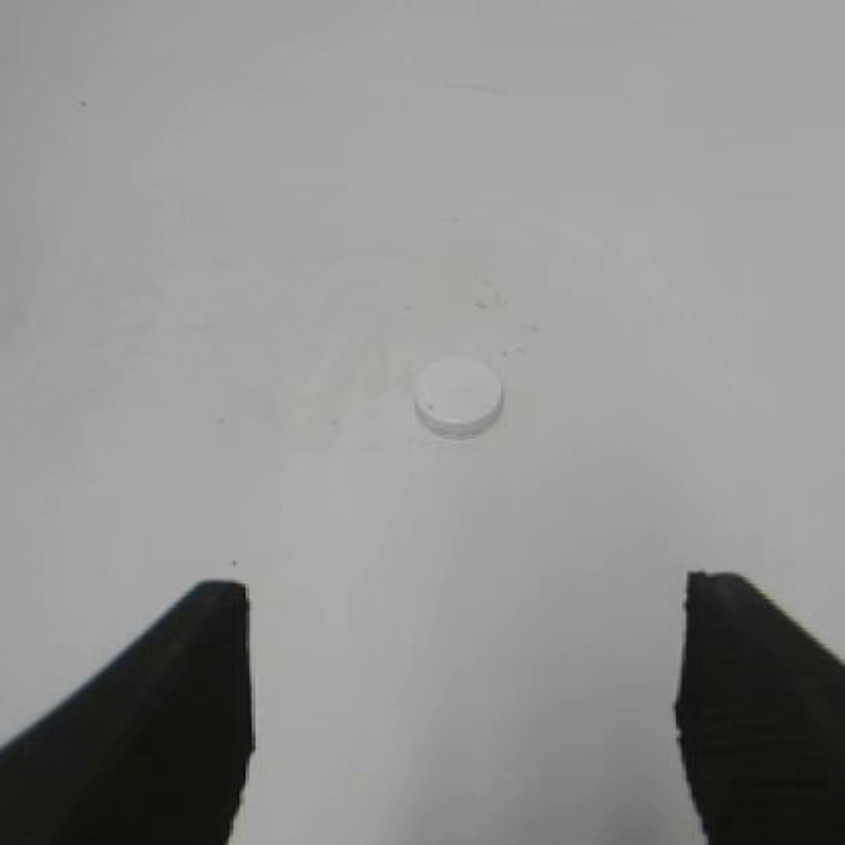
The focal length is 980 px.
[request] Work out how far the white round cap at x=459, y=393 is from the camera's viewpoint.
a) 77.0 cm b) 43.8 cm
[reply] b)
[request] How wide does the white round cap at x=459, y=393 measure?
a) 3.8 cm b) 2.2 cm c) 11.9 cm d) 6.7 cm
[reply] a)
